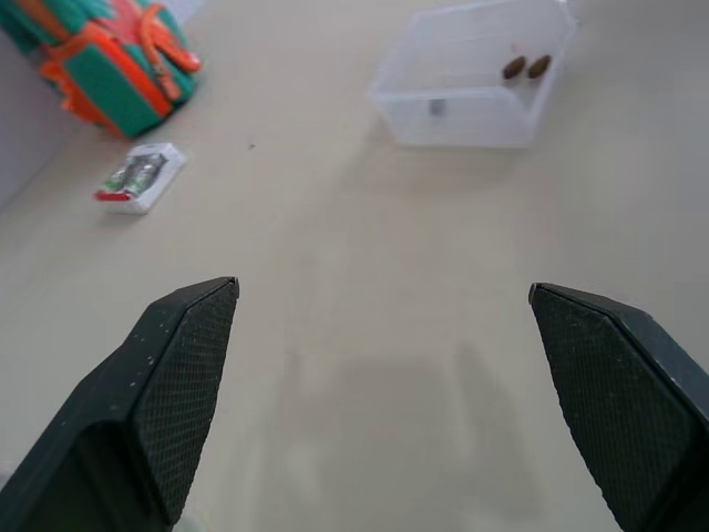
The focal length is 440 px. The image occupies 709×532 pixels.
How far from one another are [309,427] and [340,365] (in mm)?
35

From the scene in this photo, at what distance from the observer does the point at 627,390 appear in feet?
0.224

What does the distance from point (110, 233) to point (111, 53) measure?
0.586 feet

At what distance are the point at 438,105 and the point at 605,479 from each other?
23.5cm

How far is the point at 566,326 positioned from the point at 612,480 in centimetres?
2.9

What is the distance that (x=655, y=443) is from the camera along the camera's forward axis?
0.063 meters

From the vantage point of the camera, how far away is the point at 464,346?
21.2cm

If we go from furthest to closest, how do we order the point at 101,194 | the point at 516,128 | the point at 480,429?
the point at 101,194 > the point at 516,128 > the point at 480,429

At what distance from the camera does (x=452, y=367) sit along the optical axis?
0.209 m

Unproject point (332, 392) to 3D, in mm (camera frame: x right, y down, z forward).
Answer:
(-11, 66, 229)

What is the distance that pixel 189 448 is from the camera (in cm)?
7.3

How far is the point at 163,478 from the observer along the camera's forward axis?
0.210 feet

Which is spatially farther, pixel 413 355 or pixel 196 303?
pixel 413 355

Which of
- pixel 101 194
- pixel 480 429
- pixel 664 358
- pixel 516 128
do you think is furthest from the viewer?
pixel 101 194

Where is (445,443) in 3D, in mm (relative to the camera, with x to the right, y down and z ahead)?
(40, 77, 189)

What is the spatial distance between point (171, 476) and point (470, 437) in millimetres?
148

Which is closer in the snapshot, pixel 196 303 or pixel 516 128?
pixel 196 303

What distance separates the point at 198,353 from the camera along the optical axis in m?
0.078

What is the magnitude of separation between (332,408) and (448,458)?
0.212 feet

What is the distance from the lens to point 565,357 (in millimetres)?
88

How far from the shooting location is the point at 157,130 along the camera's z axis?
0.522 m

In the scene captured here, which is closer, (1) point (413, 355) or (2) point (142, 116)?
(1) point (413, 355)

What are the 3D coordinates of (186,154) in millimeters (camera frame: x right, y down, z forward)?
(-176, -119, 456)
